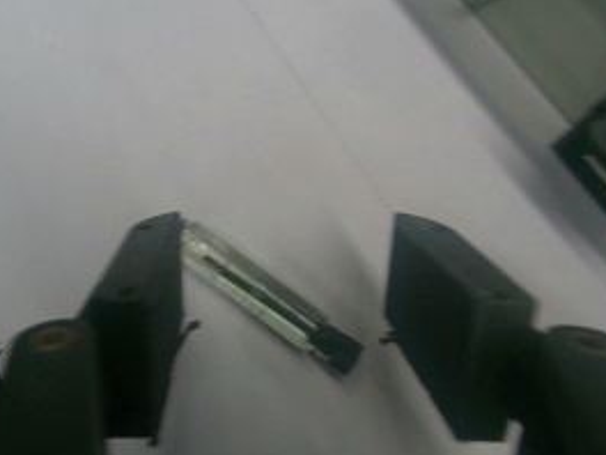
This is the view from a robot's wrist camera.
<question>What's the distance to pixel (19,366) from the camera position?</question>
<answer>approx. 5.8 cm</answer>
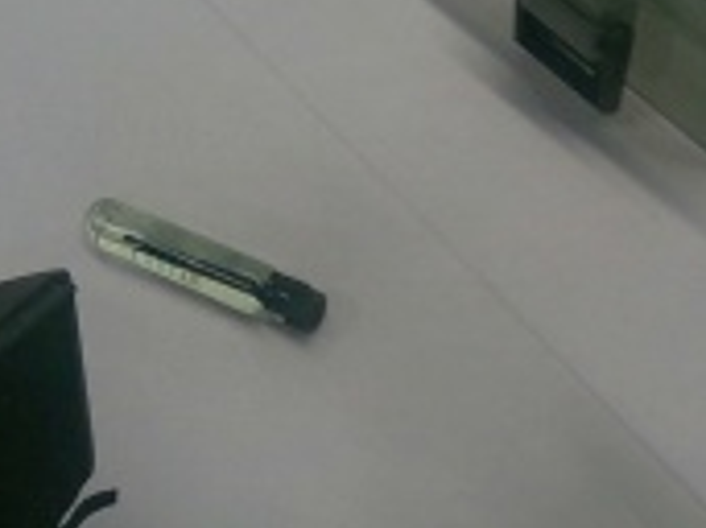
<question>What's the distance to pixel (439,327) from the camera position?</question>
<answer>approx. 16.7 cm</answer>
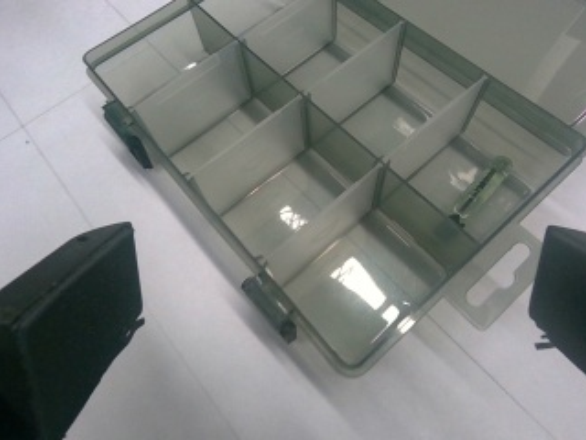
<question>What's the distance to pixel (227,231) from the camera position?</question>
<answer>approx. 15.1 cm</answer>
